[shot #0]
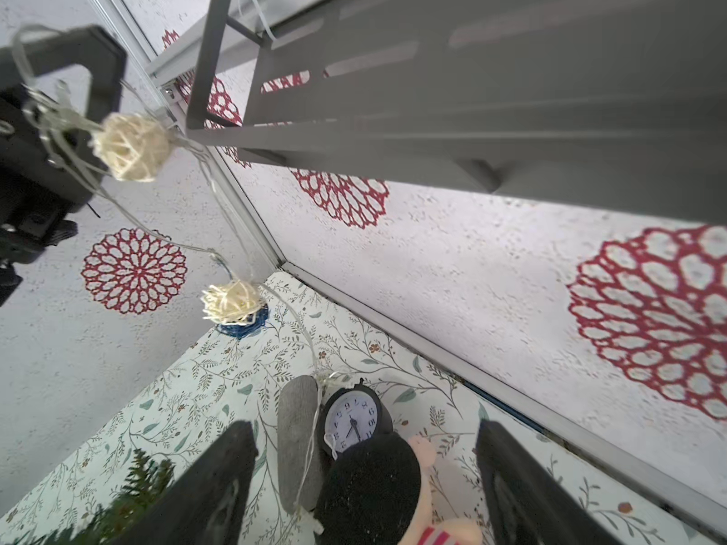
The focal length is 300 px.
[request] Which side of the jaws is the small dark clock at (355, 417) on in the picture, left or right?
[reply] left
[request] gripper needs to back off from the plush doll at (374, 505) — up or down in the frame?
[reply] up
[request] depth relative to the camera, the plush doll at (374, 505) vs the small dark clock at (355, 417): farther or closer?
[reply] closer
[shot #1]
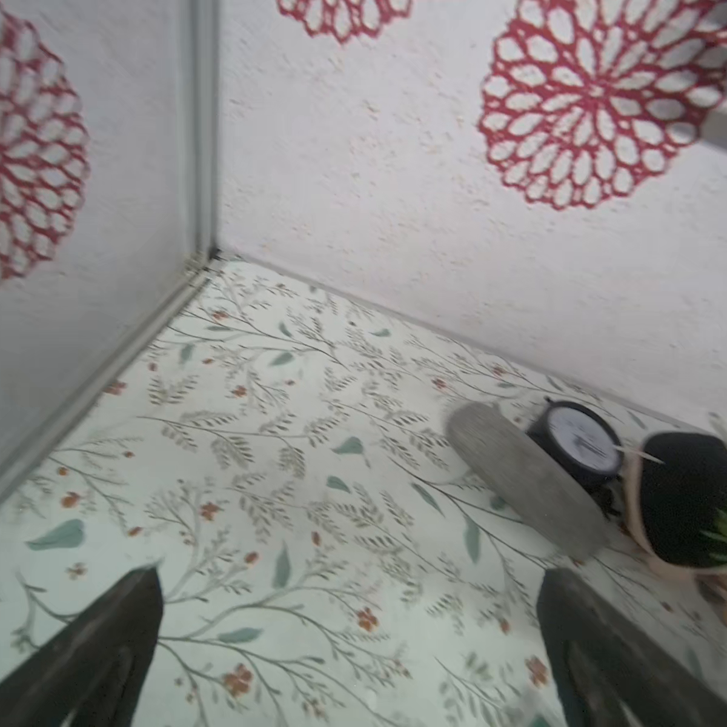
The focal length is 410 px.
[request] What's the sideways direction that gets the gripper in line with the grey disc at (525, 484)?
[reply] right
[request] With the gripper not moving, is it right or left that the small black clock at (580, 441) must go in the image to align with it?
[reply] left
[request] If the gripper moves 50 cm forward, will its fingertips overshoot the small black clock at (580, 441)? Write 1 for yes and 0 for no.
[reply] 1
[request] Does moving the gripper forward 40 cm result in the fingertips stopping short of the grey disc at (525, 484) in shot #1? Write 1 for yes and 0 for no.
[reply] 0
